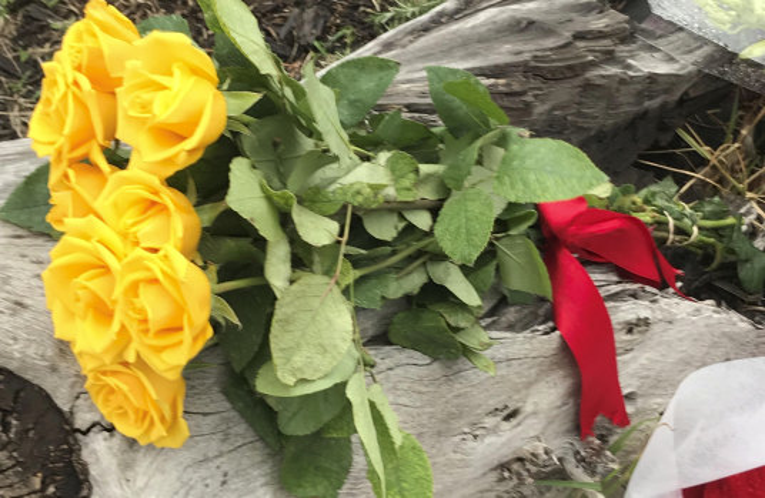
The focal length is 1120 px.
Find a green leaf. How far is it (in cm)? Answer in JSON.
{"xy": [366, 424], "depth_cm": 58.6}
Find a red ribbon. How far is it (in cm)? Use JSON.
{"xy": [587, 297], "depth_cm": 73.3}
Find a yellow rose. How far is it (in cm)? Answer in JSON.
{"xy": [86, 288], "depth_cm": 53.7}
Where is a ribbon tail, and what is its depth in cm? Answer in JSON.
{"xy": [585, 338], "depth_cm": 73.9}
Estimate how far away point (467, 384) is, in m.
0.714
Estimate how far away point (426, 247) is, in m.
0.681
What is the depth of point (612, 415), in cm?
76.5
